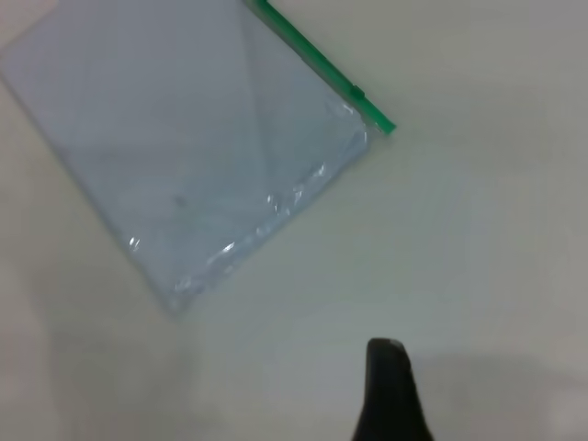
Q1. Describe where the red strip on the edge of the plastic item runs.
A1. The strip is green, not red, and it runs along the upper-right edge of the plastic item.

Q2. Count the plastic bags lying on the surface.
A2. There is one plastic bag on the surface.

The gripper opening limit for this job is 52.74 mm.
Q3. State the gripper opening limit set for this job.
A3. 52.74 mm

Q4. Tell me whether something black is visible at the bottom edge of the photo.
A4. Yes, it is.

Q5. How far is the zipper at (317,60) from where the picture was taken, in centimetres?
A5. That's 45.1 cm.

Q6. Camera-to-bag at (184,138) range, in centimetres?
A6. About 45.4 cm.

